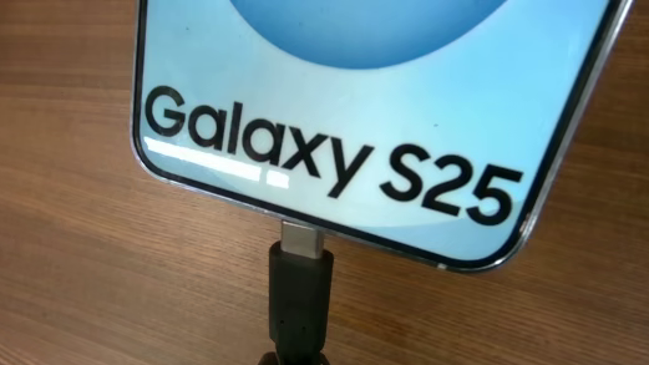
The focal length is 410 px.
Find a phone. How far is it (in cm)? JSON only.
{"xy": [369, 117], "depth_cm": 6.2}
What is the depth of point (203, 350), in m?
0.308
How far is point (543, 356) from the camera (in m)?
0.242
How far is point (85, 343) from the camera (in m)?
0.342
